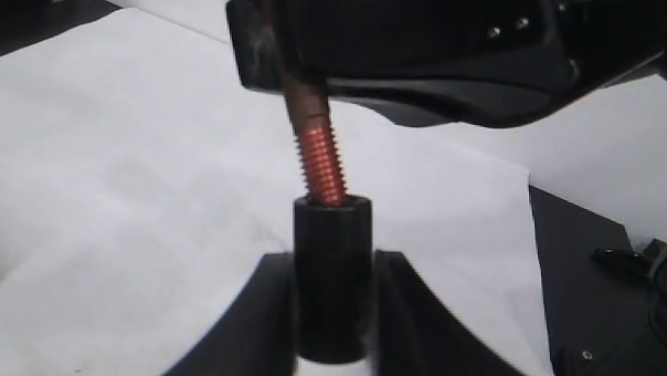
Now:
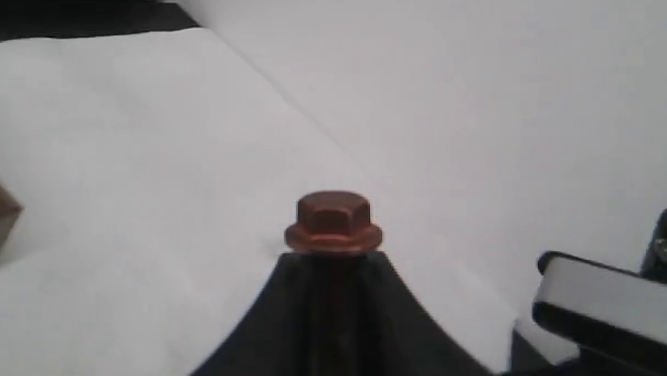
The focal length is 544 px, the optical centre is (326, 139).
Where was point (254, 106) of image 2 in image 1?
[201, 65]
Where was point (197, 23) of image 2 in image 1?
[118, 6]
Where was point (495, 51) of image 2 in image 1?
out of view
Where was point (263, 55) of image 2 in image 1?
[193, 14]
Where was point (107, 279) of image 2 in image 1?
[97, 265]
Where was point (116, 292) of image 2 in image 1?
[110, 274]
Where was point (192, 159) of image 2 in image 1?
[151, 134]
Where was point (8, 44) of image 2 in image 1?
out of view
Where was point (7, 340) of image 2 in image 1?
[14, 347]
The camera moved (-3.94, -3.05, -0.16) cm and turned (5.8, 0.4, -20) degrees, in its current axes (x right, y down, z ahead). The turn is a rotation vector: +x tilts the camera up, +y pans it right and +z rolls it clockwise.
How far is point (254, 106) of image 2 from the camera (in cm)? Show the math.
Same point in image 1: (201, 65)
Lens distortion: small
Corrected for the turn = (201, 65) rotated by (-5.8, -0.4, 20) degrees = (222, 81)
Shift in x = 222 − 254 = -32 px
Pixels from centre = 222 − 326 = -104 px
Depth = (focal length × move right − pixels from centre × move ahead) ÷ shift = (544 × (-3.94) − (-104) × (-0.16)) ÷ (-32) = (-2143.36 − 16.64) ÷ (-32) = -2160 ÷ (-32) = 67.5 cm
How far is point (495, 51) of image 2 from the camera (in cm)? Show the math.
Same point in image 1: out of view, so can't triangulate
Estimated depth ≈ 60.6 cm
